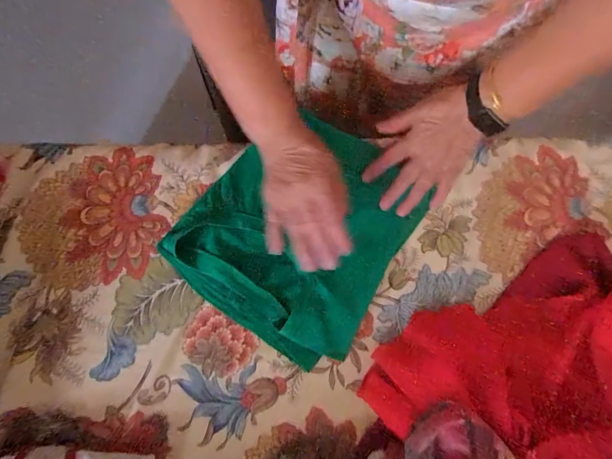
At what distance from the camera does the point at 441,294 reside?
427mm

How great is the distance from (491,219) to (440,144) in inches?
4.86

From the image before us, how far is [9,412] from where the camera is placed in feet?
1.279

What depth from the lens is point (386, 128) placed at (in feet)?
1.483

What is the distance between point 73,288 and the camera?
0.426 m

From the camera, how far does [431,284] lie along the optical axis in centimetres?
43.4

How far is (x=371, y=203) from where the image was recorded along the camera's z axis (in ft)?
1.465

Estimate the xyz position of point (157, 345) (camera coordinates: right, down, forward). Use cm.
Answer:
(-18.2, 14.2, 41.6)

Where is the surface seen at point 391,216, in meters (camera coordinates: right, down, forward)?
(0.112, -0.017, 0.442)

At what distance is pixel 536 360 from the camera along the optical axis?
396 mm

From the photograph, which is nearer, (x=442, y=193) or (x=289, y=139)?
(x=289, y=139)

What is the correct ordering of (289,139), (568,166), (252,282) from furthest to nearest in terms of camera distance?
(568,166), (252,282), (289,139)

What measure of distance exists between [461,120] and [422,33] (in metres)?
0.138

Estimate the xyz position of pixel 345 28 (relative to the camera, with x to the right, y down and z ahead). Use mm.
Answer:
(55, -275, 465)

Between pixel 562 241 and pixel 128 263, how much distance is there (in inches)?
22.36

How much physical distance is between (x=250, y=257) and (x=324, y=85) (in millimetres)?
323

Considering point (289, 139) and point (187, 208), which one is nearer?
point (289, 139)

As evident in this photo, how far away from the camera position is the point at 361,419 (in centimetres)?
39.8

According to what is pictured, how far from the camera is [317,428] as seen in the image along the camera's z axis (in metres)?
0.399

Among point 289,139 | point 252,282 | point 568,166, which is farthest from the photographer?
point 568,166

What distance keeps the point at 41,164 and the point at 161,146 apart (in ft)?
0.510

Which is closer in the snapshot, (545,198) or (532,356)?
(532,356)

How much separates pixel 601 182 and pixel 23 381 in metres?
0.780
